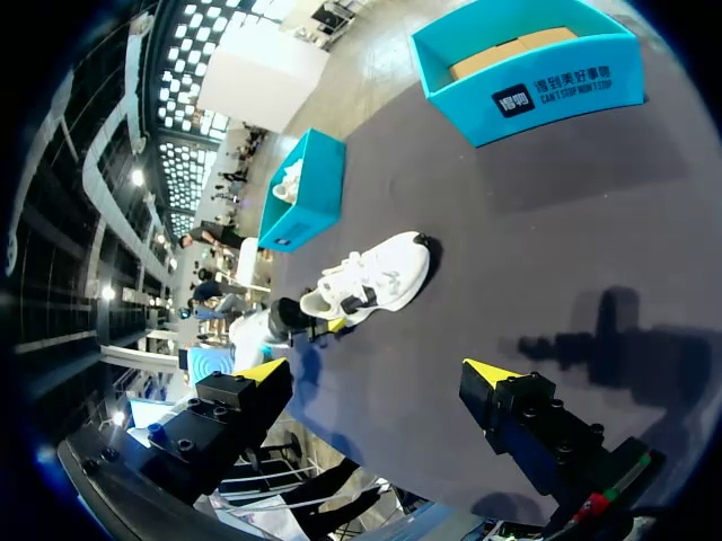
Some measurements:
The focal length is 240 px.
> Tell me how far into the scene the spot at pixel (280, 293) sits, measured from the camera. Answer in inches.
Around 36.6 inches.
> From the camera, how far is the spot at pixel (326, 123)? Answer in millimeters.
Depth: 2993 millimeters.
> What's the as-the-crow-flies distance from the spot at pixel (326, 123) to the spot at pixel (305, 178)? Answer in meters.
I get 3.227 meters.
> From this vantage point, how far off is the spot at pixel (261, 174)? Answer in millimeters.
5667 millimeters.
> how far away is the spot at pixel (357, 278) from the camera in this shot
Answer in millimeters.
Maybe 398 millimeters.
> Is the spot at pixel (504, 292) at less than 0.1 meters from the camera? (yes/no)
no
